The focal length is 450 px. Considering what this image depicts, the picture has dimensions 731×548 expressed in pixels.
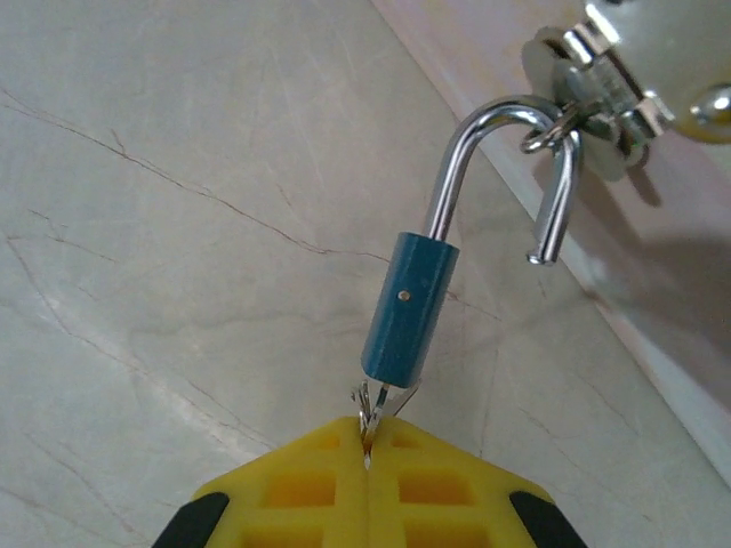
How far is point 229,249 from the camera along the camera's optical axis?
12.0 centimetres

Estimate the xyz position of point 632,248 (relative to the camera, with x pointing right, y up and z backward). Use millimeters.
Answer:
(69, 7, -113)

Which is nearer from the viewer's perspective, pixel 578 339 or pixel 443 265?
pixel 443 265

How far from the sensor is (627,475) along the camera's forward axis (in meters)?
0.120

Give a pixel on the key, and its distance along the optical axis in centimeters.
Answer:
(378, 409), 8.6 centimeters

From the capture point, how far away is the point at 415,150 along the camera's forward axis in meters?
0.118

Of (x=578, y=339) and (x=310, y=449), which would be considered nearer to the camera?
(x=310, y=449)

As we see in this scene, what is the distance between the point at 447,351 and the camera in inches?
4.72

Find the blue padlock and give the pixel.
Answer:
(409, 308)

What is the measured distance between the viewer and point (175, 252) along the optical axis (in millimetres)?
121

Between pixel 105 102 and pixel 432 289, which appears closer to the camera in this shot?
pixel 432 289

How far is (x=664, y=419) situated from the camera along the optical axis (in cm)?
11.9

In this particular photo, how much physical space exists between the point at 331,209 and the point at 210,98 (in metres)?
0.044

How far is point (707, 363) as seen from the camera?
0.118 meters

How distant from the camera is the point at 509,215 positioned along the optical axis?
118 mm

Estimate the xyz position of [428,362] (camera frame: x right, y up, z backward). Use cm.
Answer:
(1.8, -2.3, -12.0)

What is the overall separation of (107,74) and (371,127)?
0.072 meters

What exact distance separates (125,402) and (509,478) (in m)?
0.104

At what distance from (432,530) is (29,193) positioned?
0.427 feet
